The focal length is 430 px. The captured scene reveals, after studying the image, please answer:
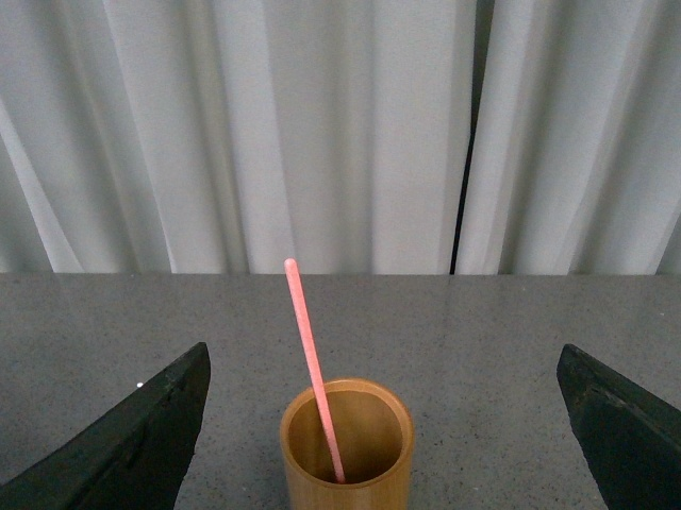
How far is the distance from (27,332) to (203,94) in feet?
1.272

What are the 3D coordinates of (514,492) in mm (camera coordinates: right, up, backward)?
(145, -194, -350)

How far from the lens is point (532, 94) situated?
21.08 inches

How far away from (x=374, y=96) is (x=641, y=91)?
13.68 inches

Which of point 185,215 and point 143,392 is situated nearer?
point 143,392

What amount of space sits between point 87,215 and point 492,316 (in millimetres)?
590

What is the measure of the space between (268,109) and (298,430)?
38.8 centimetres

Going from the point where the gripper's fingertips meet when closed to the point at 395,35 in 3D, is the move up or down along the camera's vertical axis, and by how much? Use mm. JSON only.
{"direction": "up", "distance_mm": 282}

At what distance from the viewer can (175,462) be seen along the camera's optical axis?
3.27 inches

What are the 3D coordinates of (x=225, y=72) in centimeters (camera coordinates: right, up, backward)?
(-14.4, 23.4, -52.3)

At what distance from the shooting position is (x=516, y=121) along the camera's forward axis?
532 mm

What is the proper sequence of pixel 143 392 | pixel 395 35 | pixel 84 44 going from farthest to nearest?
1. pixel 84 44
2. pixel 395 35
3. pixel 143 392

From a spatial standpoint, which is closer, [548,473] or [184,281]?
[548,473]

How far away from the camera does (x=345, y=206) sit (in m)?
0.632

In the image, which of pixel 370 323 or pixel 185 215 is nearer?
pixel 370 323

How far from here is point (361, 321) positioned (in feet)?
1.808

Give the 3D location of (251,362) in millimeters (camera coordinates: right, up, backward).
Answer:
(-103, -118, -489)

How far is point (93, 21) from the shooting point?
0.520 m

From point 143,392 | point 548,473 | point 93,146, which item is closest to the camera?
point 143,392

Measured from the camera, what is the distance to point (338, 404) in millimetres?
290

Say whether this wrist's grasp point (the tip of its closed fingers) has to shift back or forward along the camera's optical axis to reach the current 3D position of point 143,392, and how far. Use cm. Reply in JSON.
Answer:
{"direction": "back", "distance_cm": 2.1}

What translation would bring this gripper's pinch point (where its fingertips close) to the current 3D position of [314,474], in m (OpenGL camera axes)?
(-0.027, -0.132, -0.203)

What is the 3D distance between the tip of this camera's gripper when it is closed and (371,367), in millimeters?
394

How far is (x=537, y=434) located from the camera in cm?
39.8

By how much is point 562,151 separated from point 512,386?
0.323m

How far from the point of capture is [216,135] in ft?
1.937

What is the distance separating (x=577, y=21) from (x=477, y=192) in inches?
8.97
